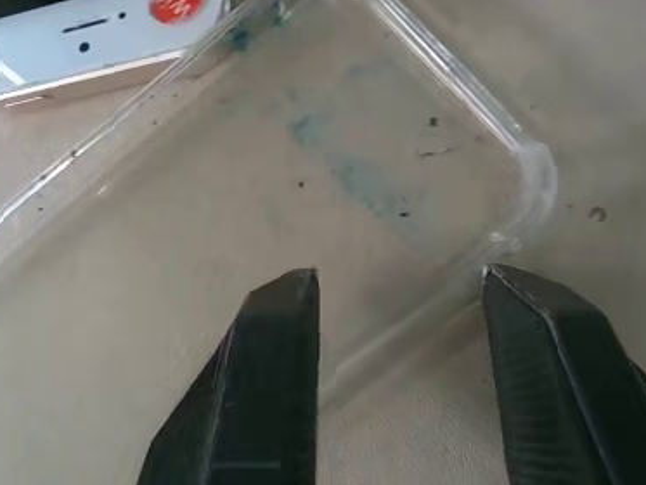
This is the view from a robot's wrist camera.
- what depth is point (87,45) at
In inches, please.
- About 5.1 inches.
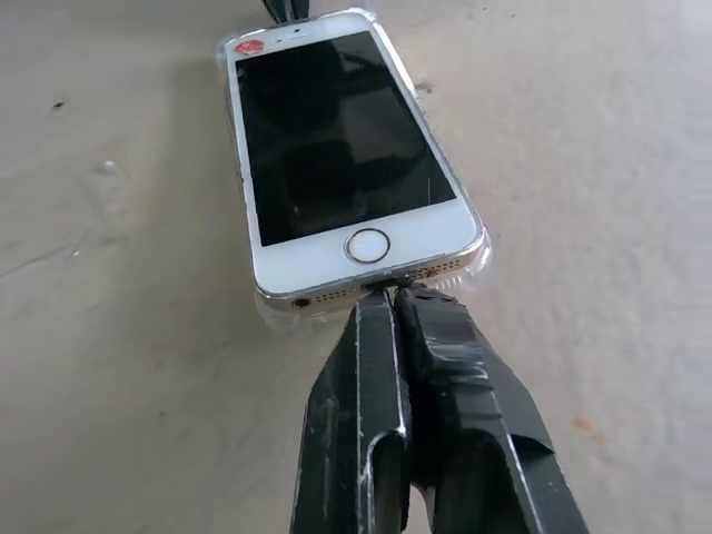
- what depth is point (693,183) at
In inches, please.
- About 5.1 inches.
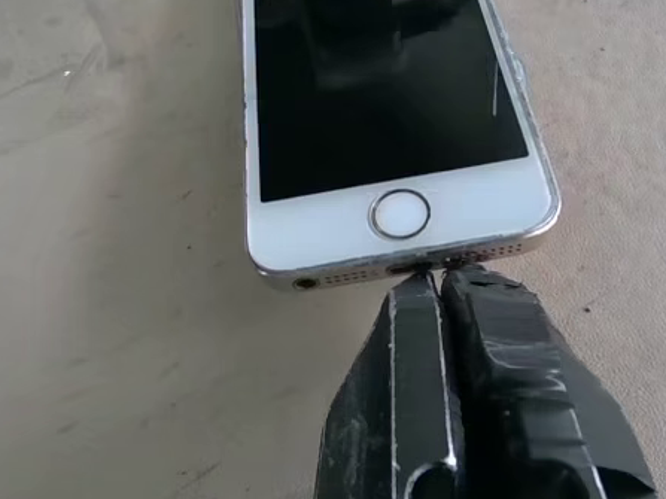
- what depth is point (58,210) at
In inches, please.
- About 5.7 inches.
